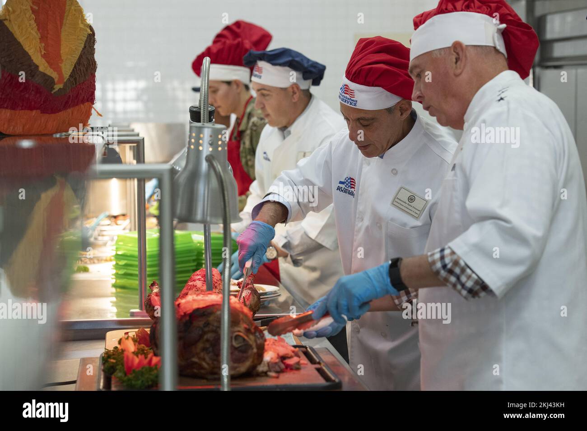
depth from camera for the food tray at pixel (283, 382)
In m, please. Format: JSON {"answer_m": 1.88}
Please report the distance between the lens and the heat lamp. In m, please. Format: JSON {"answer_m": 1.65}
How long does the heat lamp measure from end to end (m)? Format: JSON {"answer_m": 0.59}
